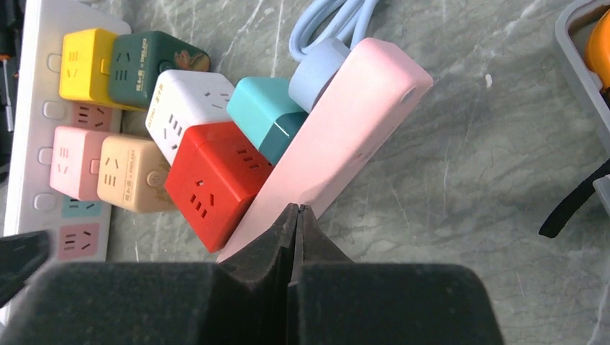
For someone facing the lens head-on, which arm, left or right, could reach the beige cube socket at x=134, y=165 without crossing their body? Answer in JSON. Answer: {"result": "right"}
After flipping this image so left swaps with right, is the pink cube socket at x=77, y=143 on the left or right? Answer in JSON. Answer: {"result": "right"}
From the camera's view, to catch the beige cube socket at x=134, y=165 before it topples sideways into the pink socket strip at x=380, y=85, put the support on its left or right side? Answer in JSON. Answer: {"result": "right"}
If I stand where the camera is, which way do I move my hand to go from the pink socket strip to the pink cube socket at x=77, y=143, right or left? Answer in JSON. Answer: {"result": "left"}
